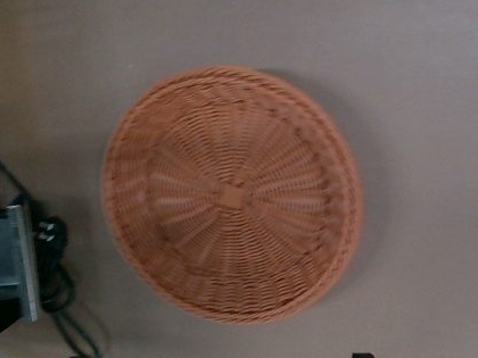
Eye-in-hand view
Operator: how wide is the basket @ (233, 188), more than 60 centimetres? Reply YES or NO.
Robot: NO
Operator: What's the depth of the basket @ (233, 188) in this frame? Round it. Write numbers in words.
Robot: Fifty-two centimetres
